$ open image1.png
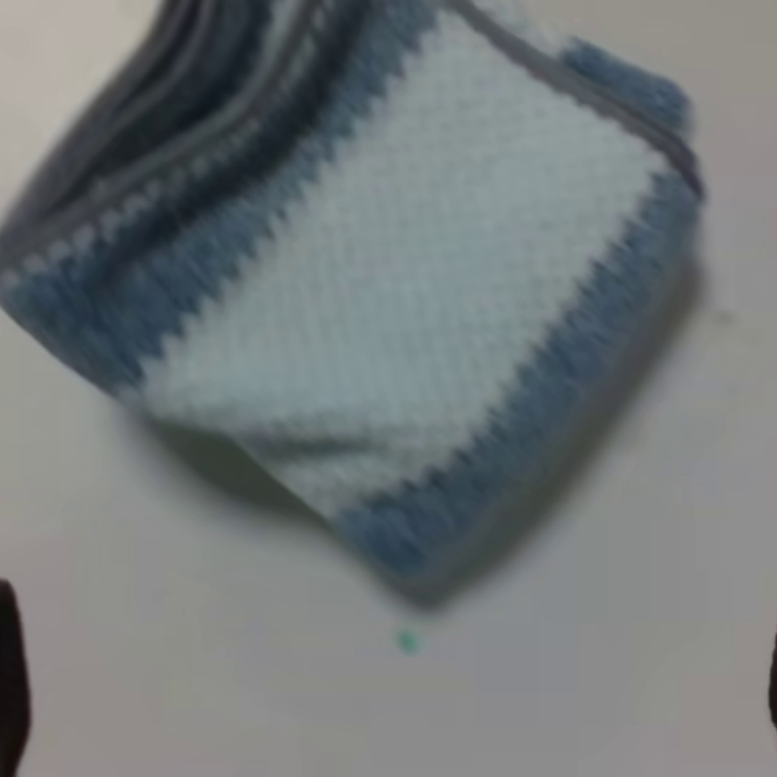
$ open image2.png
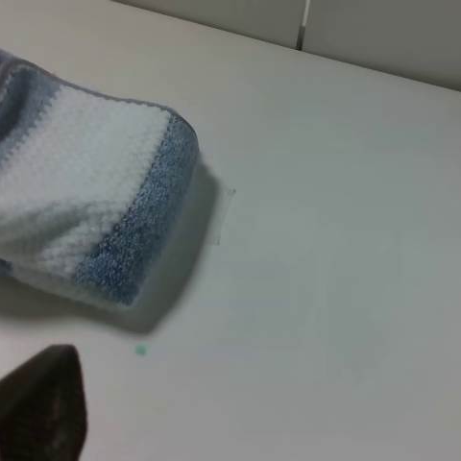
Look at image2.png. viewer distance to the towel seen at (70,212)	383 millimeters.
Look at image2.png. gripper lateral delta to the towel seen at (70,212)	Left 138 millimeters.
